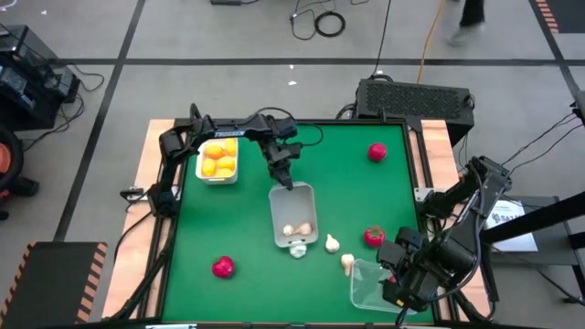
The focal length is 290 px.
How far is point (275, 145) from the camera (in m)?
0.905
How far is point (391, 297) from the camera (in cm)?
64.2
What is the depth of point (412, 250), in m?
0.649
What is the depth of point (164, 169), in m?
0.793
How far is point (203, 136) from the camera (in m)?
0.739
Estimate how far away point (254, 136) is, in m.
0.842
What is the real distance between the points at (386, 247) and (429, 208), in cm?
32.4
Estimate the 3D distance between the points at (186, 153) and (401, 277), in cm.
60.0
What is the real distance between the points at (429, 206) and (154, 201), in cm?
85.1
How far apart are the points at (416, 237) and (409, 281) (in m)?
0.175
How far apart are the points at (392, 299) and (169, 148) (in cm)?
63.3
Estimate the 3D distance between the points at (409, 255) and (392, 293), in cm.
9.3
